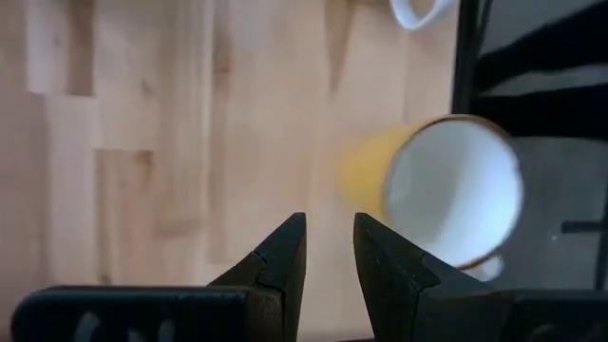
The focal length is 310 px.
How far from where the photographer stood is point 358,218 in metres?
0.10

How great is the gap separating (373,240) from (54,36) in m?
0.28

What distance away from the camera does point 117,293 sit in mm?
35

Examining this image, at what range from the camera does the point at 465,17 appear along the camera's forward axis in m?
0.30

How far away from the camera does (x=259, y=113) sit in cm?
26.5

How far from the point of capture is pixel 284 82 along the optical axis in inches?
10.50

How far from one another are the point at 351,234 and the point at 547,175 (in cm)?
23.7

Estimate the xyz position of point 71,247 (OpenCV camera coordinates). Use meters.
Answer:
(-0.188, 0.059, 0.244)

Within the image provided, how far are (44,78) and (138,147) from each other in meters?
0.08

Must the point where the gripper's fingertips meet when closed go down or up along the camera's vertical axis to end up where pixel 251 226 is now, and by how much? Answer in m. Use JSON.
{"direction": "down", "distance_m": 0.028}

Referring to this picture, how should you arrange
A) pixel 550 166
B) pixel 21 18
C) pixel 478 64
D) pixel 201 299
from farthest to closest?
pixel 550 166 → pixel 478 64 → pixel 21 18 → pixel 201 299

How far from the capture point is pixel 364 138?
0.29 m

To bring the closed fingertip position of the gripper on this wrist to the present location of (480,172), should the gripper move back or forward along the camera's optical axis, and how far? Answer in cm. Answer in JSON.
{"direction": "forward", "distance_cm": 7.9}

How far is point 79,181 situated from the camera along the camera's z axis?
0.24m

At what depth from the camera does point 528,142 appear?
0.33 m

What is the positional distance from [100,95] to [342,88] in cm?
19.8

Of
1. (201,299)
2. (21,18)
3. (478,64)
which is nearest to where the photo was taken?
(201,299)

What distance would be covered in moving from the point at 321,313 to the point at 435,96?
237 mm

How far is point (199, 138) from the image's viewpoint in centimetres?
25.7

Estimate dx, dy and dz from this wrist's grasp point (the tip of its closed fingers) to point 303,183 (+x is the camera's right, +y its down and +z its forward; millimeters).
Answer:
(-12, -10, 169)

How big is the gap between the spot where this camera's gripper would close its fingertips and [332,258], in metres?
0.19

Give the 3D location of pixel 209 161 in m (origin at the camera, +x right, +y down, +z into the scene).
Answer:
(-0.082, -0.011, 0.260)

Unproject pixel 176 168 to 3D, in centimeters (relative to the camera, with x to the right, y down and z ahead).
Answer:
(-10.8, -0.4, 25.5)

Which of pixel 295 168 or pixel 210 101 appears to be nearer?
pixel 210 101

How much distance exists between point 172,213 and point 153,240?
0.03 meters

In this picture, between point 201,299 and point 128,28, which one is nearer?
point 201,299

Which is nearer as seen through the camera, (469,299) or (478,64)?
(469,299)
